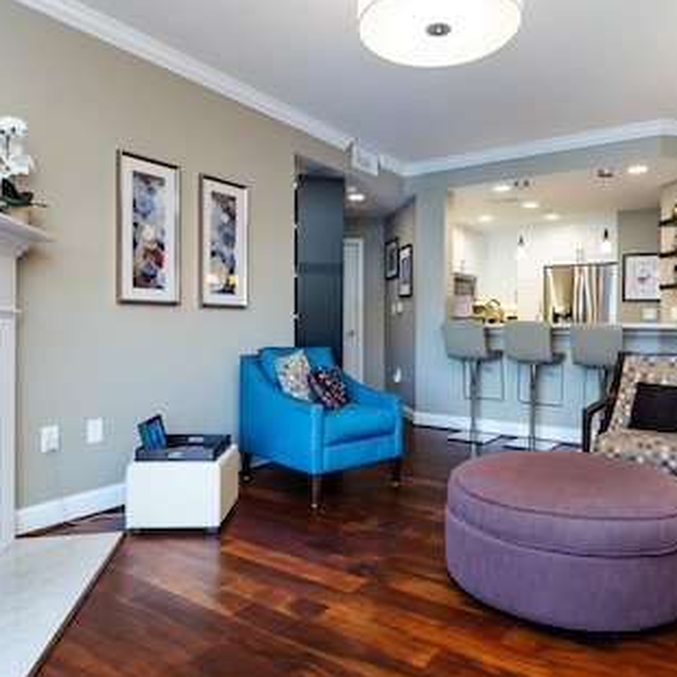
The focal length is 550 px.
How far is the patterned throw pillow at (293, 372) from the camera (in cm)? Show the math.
Opposite edges: (297, 349), (297, 399)
Real size ≈ 30.7 cm
Apparent size = 399 − 349 = 50 px
Distance = focal length × real size ÷ apparent size = 550 × 30.7 ÷ 50 = 337.7 cm
